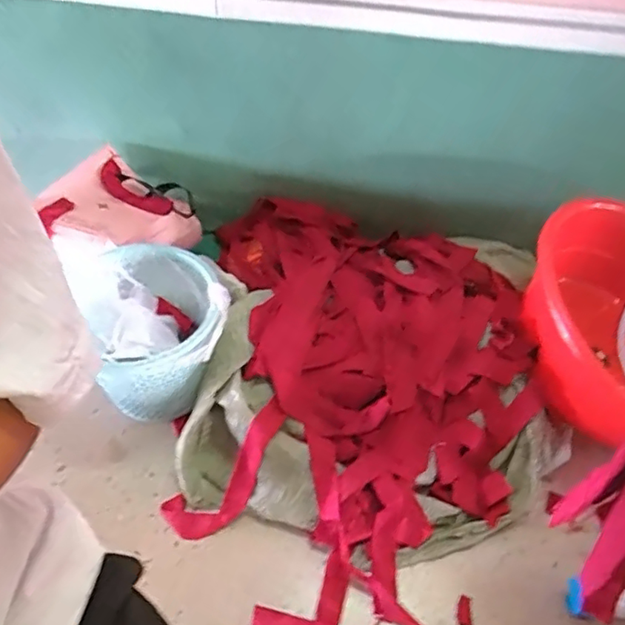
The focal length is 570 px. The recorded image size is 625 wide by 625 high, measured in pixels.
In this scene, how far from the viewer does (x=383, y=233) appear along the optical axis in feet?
4.464

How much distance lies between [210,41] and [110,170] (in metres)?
0.350

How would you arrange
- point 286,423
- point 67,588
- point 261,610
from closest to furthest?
point 67,588 → point 261,610 → point 286,423

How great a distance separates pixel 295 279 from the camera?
1.143m

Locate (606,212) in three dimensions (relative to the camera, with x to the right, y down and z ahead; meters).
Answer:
(0.590, -0.200, 1.112)

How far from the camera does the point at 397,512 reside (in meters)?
0.941

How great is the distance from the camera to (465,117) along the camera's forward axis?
46.61 inches

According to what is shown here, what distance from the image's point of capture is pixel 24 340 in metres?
0.278

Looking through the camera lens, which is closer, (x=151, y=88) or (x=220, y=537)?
(x=220, y=537)

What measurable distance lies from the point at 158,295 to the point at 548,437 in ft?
2.562

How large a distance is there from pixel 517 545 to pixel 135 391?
27.90 inches

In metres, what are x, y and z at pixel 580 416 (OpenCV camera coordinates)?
(0.492, 0.191, 1.000)

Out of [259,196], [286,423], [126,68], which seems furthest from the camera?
[259,196]

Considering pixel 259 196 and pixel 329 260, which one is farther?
pixel 259 196

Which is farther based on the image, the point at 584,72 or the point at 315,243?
the point at 315,243

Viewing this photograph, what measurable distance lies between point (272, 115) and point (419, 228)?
0.414 metres

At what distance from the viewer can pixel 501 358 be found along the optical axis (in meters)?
0.992

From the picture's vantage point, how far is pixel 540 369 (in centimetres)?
99.4

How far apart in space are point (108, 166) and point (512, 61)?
83.4cm

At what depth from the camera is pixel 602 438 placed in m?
0.985

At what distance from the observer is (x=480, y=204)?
1233 millimetres

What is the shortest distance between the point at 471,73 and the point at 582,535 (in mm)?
857

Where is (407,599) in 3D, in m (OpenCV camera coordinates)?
(0.154, 0.466, 0.885)
